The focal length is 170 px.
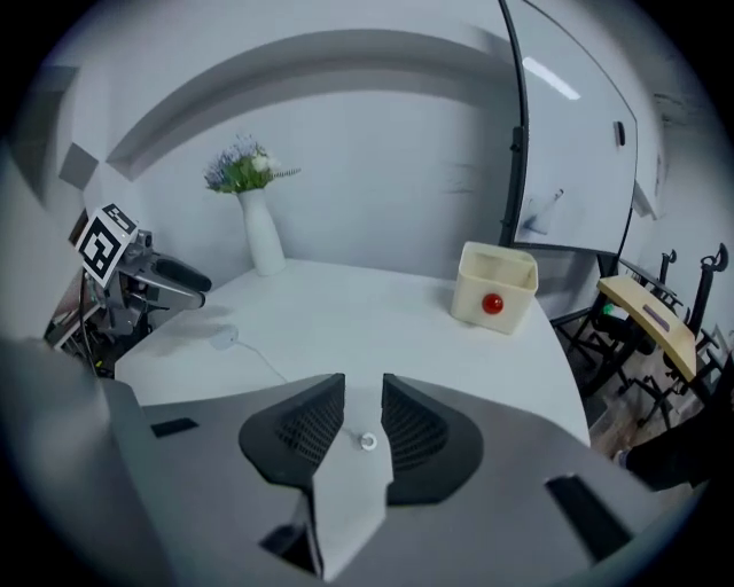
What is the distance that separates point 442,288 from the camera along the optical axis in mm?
360

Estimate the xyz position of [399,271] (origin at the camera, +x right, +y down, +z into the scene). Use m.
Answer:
(0.142, -0.094, 0.797)

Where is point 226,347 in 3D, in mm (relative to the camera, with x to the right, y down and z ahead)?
(-244, 97, 239)

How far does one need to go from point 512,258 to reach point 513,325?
0.350 ft

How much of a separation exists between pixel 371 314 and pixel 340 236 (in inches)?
19.24

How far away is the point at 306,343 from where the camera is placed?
0.251m

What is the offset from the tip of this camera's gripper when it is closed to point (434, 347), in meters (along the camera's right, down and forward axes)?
(0.099, 0.028, 0.124)

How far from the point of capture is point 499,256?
240 millimetres

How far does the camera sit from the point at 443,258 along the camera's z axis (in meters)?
0.773

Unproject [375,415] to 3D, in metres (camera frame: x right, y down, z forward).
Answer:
(0.007, 0.132, 0.160)

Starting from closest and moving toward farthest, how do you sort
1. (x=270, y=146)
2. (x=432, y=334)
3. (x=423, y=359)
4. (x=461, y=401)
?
1. (x=461, y=401)
2. (x=423, y=359)
3. (x=432, y=334)
4. (x=270, y=146)

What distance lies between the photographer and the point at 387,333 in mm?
262

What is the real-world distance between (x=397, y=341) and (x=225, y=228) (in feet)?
2.703

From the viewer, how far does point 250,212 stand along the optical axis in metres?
0.383

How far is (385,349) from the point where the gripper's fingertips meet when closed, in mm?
137

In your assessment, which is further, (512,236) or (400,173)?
(400,173)

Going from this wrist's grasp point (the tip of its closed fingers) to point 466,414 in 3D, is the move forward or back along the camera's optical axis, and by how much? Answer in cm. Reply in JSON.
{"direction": "back", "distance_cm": 4.9}

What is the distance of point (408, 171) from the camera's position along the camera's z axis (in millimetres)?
570

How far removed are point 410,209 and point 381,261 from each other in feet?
0.840

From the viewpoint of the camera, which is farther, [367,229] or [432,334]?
[367,229]

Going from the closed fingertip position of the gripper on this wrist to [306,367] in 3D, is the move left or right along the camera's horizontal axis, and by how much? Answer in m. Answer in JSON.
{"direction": "left", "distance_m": 0.077}

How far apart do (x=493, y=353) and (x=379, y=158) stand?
67.7 centimetres

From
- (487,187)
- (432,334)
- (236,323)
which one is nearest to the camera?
(432,334)

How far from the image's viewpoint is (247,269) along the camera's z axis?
27.72 inches

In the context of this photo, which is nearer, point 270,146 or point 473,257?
point 473,257

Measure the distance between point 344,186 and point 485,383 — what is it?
69.5cm

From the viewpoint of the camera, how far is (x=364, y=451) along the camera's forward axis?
0.425 feet
